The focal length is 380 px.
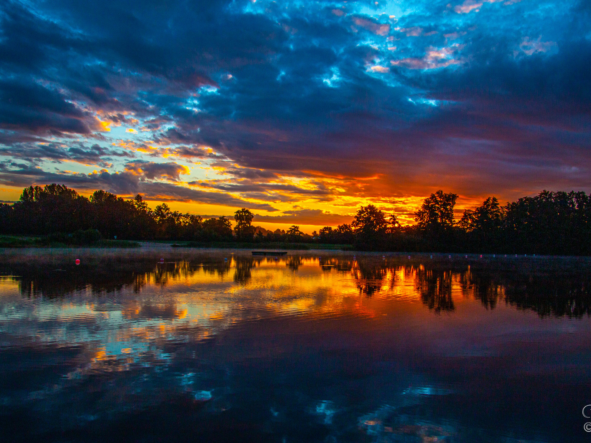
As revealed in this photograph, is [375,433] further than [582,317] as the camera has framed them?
No

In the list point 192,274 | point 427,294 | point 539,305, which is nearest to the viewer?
point 539,305

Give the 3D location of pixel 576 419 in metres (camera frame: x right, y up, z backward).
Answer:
(4.11, -2.90, -5.64)

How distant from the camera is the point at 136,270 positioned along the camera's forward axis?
81.4 ft

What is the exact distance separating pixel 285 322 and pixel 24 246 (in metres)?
52.6

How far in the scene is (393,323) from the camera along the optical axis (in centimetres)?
1124

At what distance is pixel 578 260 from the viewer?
186 ft

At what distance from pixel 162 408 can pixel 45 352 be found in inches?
152

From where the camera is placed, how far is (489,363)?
311 inches

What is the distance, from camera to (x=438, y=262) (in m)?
45.8

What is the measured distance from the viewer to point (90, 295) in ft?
46.9

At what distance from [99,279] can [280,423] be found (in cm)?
1724

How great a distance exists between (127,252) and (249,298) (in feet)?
131

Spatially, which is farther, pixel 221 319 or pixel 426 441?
pixel 221 319

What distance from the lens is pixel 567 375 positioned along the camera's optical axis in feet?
23.8

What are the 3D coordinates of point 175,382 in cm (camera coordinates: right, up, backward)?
(-197, -267, -631)

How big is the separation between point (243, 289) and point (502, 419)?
1319 centimetres

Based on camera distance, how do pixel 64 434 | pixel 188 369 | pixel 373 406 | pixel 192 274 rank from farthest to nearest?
pixel 192 274 → pixel 188 369 → pixel 373 406 → pixel 64 434

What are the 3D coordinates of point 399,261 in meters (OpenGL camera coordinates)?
(12.97, -5.02, -47.86)

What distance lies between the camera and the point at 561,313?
13.2 m

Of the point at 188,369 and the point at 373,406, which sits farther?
the point at 188,369

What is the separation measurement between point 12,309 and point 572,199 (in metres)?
94.3

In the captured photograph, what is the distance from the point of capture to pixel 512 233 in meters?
77.5
